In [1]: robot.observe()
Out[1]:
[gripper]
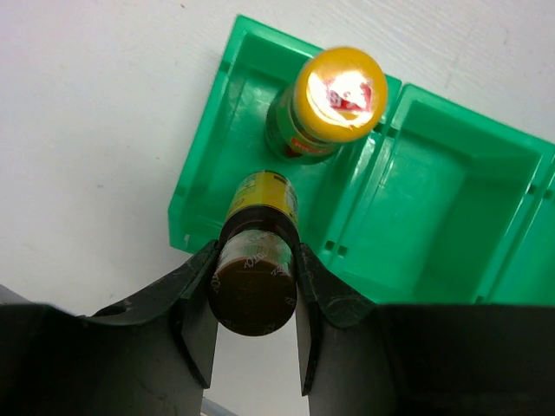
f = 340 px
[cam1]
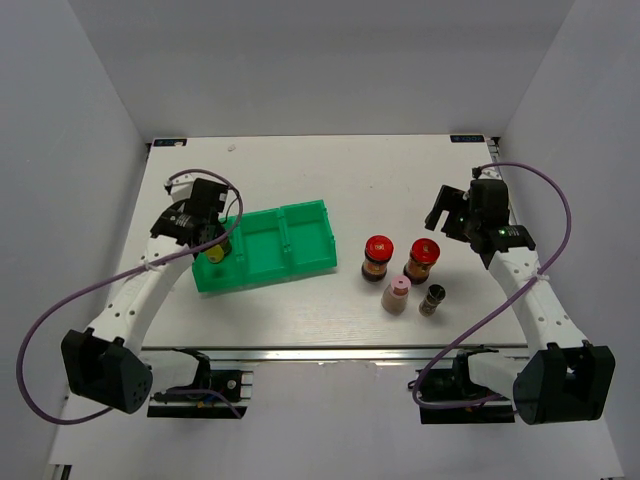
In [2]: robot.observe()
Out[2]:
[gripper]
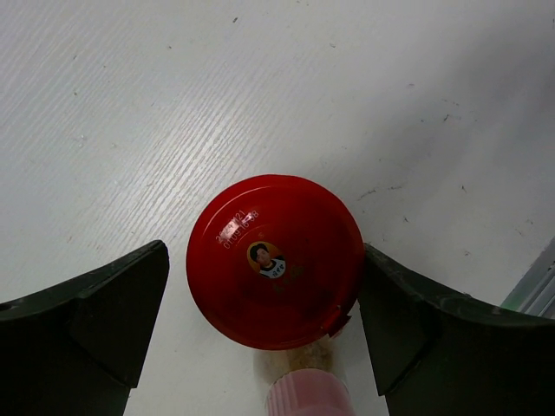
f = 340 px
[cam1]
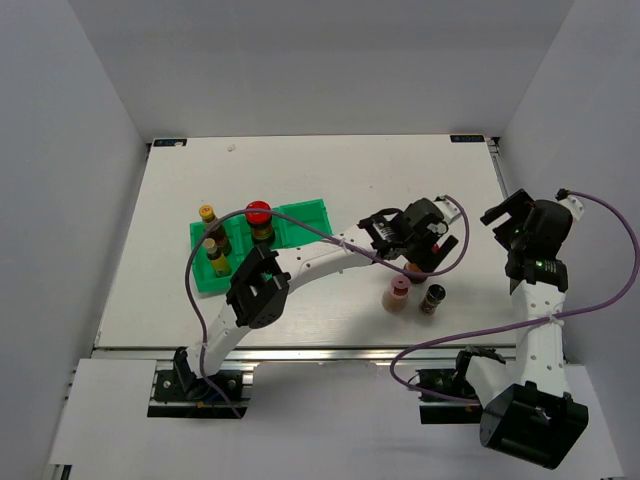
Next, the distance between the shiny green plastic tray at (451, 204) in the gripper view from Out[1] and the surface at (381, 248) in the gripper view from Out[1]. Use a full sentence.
The distance separating the shiny green plastic tray at (451, 204) in the gripper view from Out[1] and the surface at (381, 248) in the gripper view from Out[1] is roughly 7.6 centimetres.
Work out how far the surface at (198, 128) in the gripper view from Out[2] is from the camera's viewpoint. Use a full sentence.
Relative to the camera, the surface at (198, 128) in the gripper view from Out[2] sits at a depth of 25.0 centimetres.
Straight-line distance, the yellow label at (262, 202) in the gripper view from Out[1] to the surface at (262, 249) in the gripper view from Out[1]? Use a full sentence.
Taking depth into account, the yellow label at (262, 202) in the gripper view from Out[1] and the surface at (262, 249) in the gripper view from Out[1] are 4.1 centimetres apart.
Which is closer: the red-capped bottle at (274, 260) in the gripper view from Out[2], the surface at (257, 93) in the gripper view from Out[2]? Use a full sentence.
Weighing the red-capped bottle at (274, 260) in the gripper view from Out[2] against the surface at (257, 93) in the gripper view from Out[2] for camera distance, the nearer is the red-capped bottle at (274, 260) in the gripper view from Out[2].
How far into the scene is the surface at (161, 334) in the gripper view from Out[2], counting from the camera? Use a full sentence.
The camera sees the surface at (161, 334) in the gripper view from Out[2] at a depth of 25.9 centimetres.
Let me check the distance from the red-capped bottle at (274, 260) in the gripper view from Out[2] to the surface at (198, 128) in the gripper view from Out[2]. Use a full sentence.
The surface at (198, 128) in the gripper view from Out[2] lies at a distance from the red-capped bottle at (274, 260) in the gripper view from Out[2] of about 16.0 centimetres.
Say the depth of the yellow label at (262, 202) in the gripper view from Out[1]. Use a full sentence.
The depth of the yellow label at (262, 202) in the gripper view from Out[1] is 14.8 centimetres.
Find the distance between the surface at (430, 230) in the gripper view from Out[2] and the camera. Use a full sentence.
From where the picture was taken, the surface at (430, 230) in the gripper view from Out[2] is about 26.2 centimetres away.
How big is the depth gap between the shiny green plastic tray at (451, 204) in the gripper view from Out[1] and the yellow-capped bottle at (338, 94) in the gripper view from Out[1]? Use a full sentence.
Behind the yellow-capped bottle at (338, 94) in the gripper view from Out[1], at a greater camera distance, sits the shiny green plastic tray at (451, 204) in the gripper view from Out[1], by 19.8 centimetres.
